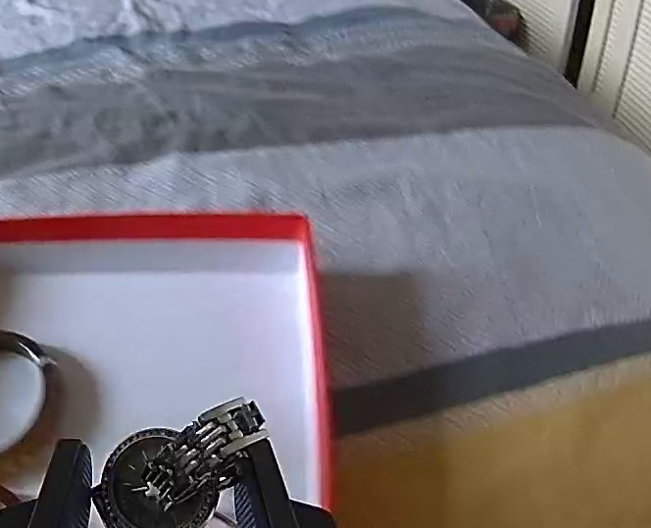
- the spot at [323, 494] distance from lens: 19.8 cm
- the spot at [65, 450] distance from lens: 10.6 cm
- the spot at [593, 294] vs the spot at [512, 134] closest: the spot at [593, 294]
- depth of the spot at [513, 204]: 36.1 cm
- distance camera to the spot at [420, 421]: 24.7 cm
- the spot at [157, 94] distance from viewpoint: 43.5 cm
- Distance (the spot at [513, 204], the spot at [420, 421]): 17.0 cm
